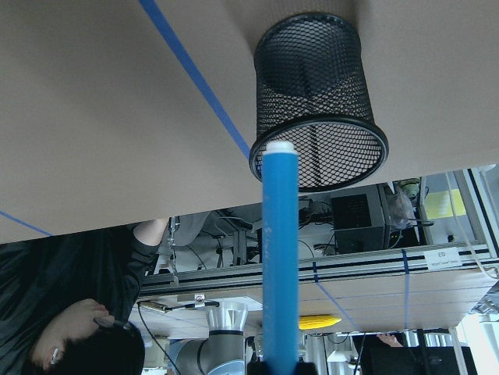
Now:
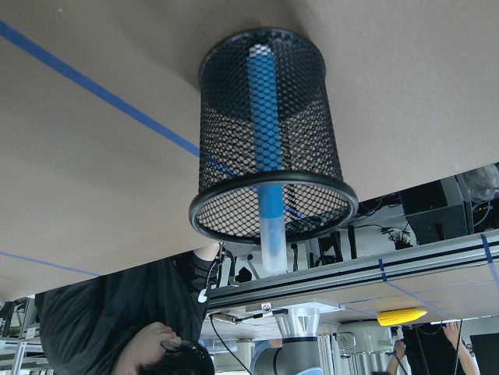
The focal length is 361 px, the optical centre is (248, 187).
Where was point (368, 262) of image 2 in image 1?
[303, 263]
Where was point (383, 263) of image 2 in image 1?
[317, 266]
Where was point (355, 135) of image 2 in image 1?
hidden
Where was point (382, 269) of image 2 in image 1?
[315, 271]
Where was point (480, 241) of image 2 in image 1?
[401, 255]
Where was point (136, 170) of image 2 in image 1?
[156, 120]
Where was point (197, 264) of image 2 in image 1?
[136, 247]
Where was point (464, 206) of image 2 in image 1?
[384, 228]
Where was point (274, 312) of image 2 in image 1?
[205, 304]
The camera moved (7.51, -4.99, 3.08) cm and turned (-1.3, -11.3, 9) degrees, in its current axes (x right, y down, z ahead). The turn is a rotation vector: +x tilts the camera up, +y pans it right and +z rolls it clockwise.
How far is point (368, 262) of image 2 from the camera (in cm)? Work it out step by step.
In image 1: (303, 263)
Lens distortion: small
Without the rotation = (303, 263) rotated by (1.3, 11.3, -9) degrees = (390, 243)
Parallax in x = 390 - 368 = 22 px
Pixels from centre = 390 - 248 = 142 px
Depth = (focal length · move right - pixels from centre · move ahead) / parallax = (361 · 7.51 - 142 · 3.08) / 22 = (2711.11 - 437.36) / 22 = 2273.75 / 22 = 103.4 cm
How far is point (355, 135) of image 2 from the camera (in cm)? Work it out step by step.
In image 1: hidden, so can't triangulate
Estimated depth ≈ 30.5 cm
